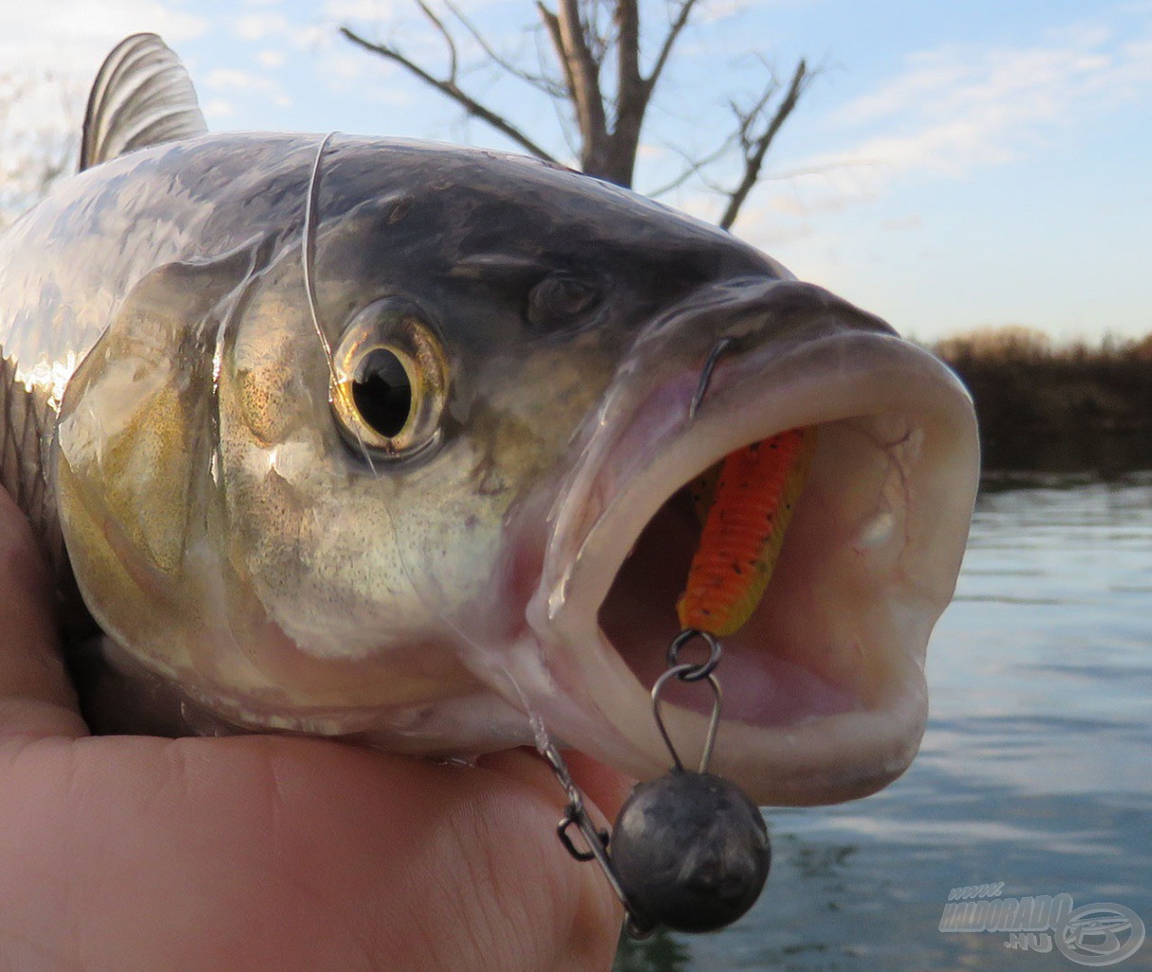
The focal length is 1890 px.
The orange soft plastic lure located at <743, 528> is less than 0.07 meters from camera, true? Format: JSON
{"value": false}
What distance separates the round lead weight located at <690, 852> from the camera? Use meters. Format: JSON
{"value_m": 0.15}
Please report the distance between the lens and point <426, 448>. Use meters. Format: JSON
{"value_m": 0.17}
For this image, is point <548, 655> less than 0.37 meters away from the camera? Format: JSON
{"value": true}
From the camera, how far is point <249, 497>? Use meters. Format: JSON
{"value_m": 0.18}
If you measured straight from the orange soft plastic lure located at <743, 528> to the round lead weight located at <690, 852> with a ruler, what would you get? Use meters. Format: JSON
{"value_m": 0.03}
